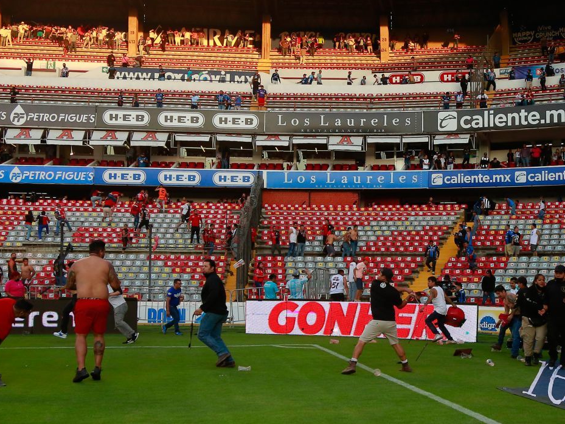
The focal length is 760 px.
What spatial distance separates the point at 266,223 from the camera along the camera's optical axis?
3561cm

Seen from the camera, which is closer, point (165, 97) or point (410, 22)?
point (165, 97)

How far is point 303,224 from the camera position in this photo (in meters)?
35.4

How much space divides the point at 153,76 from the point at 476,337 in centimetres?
3163

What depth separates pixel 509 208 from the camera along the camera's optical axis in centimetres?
3613

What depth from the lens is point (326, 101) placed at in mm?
43972

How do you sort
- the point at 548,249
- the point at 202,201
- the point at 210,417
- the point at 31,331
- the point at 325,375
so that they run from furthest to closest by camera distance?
the point at 202,201
the point at 548,249
the point at 31,331
the point at 325,375
the point at 210,417

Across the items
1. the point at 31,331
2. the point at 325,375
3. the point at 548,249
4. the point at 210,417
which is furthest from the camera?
the point at 548,249

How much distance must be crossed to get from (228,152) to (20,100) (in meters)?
12.1

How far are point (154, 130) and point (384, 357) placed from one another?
28158 millimetres

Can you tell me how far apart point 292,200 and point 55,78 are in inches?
646

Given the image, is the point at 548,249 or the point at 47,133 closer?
the point at 548,249

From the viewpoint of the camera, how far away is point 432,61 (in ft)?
159

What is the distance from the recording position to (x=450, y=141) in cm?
4031

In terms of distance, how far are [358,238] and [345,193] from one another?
6217 mm

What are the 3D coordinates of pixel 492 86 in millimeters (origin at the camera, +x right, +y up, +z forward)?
(11950, 7147, 43860)

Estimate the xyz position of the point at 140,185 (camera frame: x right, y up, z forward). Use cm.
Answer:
(-722, 136, 3865)

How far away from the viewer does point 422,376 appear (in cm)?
1160

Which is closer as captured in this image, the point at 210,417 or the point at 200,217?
the point at 210,417

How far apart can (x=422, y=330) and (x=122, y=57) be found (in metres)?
34.7

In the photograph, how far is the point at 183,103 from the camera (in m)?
42.9

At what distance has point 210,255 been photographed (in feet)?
98.4

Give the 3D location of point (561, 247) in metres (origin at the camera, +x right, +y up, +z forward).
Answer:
(11.43, -1.47, 31.78)
